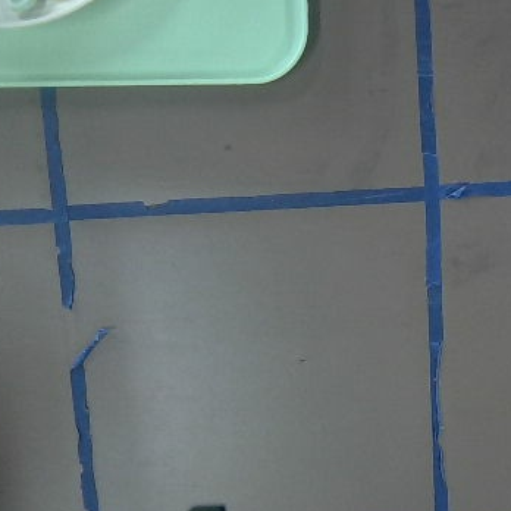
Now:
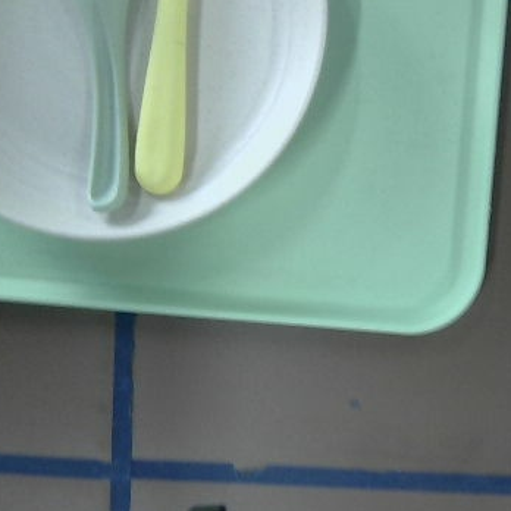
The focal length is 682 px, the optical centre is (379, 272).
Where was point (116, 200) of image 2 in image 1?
[28, 2]
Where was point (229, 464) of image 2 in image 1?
[140, 202]
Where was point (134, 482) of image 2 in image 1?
[71, 223]
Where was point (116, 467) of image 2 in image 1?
[57, 213]
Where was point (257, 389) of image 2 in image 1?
[154, 142]
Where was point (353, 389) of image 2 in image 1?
[226, 136]
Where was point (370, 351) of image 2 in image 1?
[235, 105]
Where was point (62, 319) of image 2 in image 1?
[1, 102]
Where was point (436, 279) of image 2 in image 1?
[277, 45]
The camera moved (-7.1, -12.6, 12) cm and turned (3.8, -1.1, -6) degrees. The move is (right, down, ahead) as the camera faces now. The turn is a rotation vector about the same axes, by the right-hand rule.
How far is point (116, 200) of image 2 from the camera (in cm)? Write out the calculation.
Match in image 1: (28, 2)
Lens distortion: small
Corrected for the turn = (28, 2) rotated by (-3.8, 1.1, 6) degrees = (80, 22)
Shift in y = 22 - 200 = -178 px
Pixels from centre = 22 - 272 = -250 px
Depth = (focal length * move down - pixels from centre * move ahead) / shift = (682 * (-12.6) - (-250) * 12) / (-178) = (-8593.2 - (-3000)) / (-178) = -5593.2 / (-178) = 31.4 cm
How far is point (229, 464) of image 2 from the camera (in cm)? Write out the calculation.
Match in image 1: (140, 202)
Lens distortion: small
Corrected for the turn = (140, 202) rotated by (-3.8, 1.1, 6) degrees = (162, 224)
Shift in y = 224 - 464 = -240 px
Pixels from centre = 224 - 272 = -48 px
Depth = (focal length * move down - pixels from centre * move ahead) / shift = (682 * (-12.6) - (-48) * 12) / (-240) = (-8593.2 - (-576)) / (-240) = -8017.2 / (-240) = 33.4 cm
